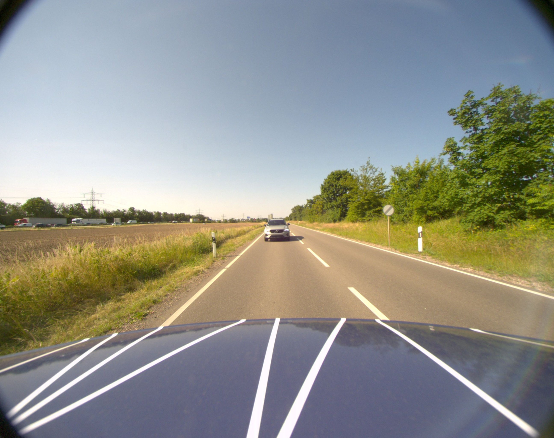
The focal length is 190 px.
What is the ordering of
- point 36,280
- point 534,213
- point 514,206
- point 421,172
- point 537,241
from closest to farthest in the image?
point 36,280 < point 537,241 < point 534,213 < point 514,206 < point 421,172

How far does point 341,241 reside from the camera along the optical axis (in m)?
13.4

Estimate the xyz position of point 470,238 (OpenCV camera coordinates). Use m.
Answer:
(8.89, 0.80, 9.00)

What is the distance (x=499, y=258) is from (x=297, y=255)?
6504 mm

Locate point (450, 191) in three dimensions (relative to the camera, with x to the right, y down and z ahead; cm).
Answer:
(878, -150, 988)

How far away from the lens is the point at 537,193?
282 inches

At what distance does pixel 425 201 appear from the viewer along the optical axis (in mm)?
12668

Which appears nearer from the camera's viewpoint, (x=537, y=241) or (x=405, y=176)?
(x=537, y=241)

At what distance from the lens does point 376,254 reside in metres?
8.76

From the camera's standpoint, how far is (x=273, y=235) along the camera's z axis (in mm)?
13154

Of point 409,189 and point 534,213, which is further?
point 409,189

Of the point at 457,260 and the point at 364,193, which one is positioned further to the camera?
the point at 364,193

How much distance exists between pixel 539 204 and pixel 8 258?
76.5 feet

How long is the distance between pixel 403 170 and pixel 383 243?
7618 mm

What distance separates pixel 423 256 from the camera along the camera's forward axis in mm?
7973

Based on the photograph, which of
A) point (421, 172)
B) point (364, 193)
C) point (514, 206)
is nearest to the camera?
point (514, 206)

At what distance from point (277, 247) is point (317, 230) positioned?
622 inches

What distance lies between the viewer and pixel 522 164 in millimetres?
7262

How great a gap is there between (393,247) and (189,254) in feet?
32.8

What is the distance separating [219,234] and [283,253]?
33.2 feet

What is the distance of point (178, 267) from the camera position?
25.2ft

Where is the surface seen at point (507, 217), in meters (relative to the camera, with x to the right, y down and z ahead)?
(9.08, -0.15, 7.71)

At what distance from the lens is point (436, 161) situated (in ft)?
47.6
